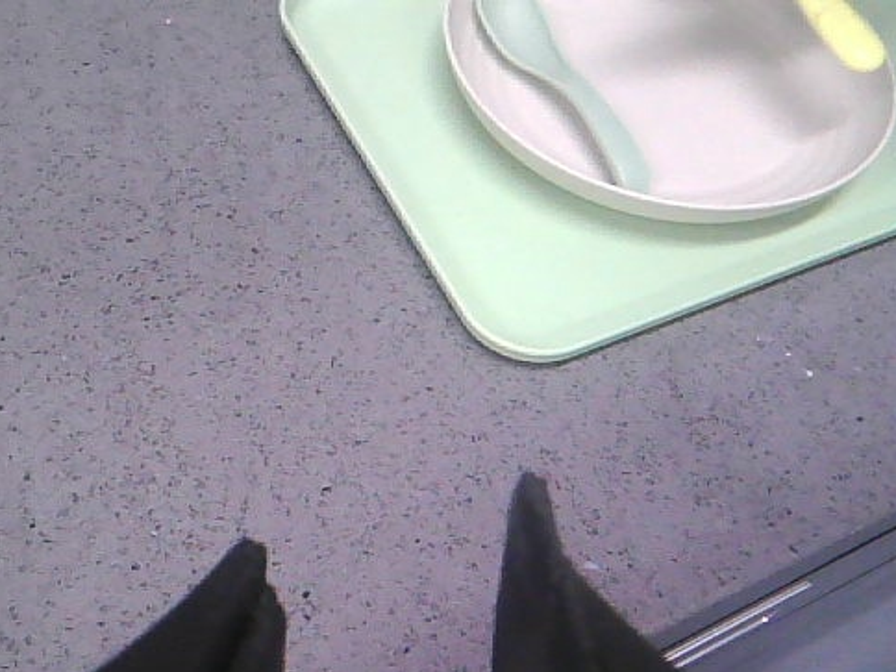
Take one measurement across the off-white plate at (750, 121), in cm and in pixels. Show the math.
Physical size ≈ 20.5 cm
Opposite edges: (474, 111), (895, 111)
Apparent size = 895 - 474 = 421 px
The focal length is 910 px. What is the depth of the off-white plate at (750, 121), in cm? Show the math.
Depth = focal length * physical size / apparent size = 910 * 20.5 / 421 = 44.3 cm
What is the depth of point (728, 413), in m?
0.376
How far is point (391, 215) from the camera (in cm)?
41.8
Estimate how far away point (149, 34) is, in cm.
47.1
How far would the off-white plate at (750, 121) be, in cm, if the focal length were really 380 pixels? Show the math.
Depth = focal length * physical size / apparent size = 380 * 20.5 / 421 = 18.5 cm
